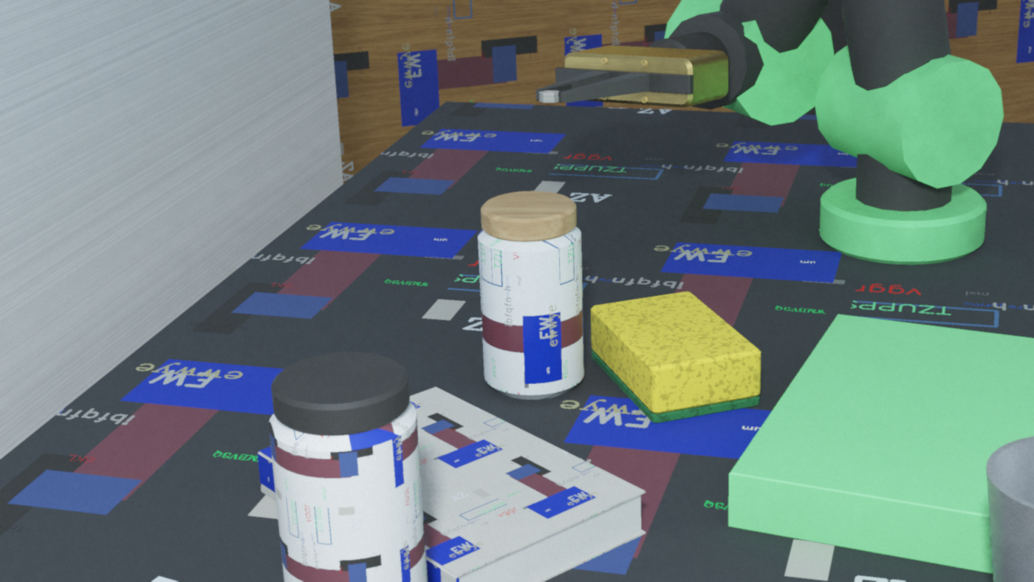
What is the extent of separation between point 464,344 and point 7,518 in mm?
339

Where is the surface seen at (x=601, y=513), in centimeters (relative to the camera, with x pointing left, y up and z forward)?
(-4.4, -11.6, 85.0)

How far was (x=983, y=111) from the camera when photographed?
1.224 meters

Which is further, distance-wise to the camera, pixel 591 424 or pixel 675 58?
pixel 675 58

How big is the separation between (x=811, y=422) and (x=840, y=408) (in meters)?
0.026

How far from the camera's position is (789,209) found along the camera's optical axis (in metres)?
1.374

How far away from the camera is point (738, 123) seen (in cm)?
163.1

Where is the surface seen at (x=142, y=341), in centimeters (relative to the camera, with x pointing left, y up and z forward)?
(32.5, -4.4, 141.6)

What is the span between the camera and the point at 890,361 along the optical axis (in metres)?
0.993

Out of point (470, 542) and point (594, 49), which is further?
point (594, 49)

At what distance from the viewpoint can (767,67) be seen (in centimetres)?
128.5

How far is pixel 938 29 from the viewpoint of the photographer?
1.202 m

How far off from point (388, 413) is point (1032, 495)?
0.300 metres

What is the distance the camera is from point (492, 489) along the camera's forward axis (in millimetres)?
873

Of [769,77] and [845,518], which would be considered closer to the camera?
[845,518]

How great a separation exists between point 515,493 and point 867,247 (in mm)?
483

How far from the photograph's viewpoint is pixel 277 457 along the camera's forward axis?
708mm
